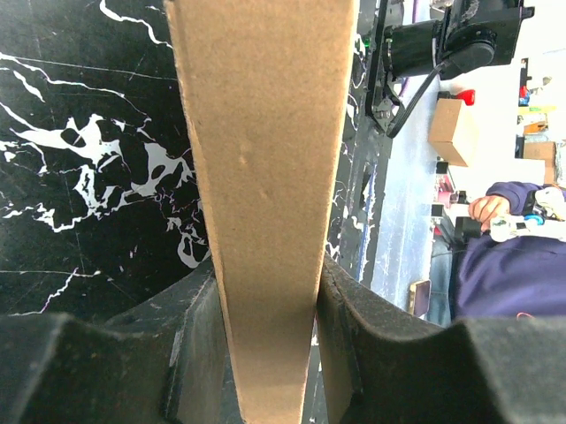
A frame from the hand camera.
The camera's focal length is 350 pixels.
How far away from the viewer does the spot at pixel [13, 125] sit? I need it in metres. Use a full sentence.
From where the picture was taken, the spot at pixel [13, 125] is about 0.123 metres away.
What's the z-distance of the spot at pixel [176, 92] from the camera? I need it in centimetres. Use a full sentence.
The distance from the camera to the spot at pixel [176, 92] is 18.1 centimetres.
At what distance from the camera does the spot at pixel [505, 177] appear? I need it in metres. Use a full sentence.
The spot at pixel [505, 177] appears at a camera distance of 2.151 metres.
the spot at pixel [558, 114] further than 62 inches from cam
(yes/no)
Yes
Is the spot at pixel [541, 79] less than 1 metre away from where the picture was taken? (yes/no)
No
